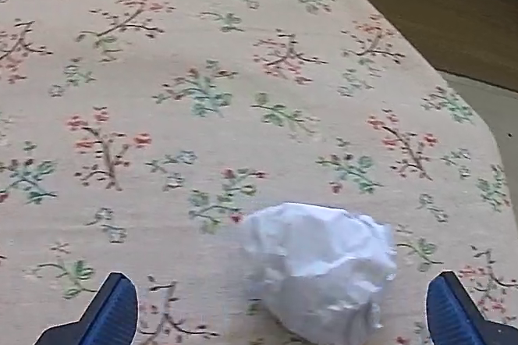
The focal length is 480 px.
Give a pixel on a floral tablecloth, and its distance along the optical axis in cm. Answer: (35, 86), 29 cm
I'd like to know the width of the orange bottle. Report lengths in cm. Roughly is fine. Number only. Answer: No orange bottle visible.
